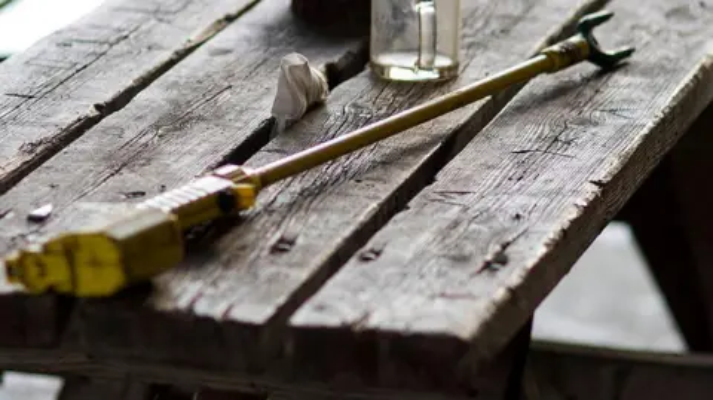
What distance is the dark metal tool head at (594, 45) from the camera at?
232 cm.
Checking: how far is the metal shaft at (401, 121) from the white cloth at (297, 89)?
13 cm.
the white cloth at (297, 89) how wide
5 cm.
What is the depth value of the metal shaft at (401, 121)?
208 cm.
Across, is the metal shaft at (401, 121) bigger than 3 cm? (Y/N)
N.
